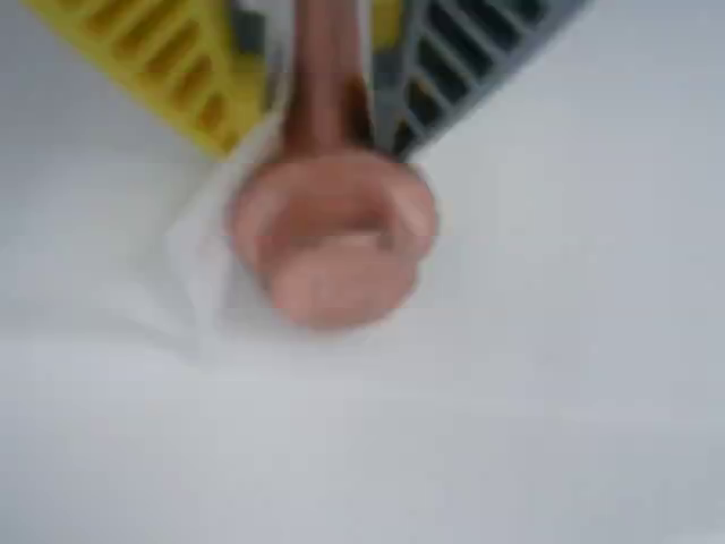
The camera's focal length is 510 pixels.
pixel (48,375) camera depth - 0.146m
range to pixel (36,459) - 0.157m
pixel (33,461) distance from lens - 0.158m
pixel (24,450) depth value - 0.156m
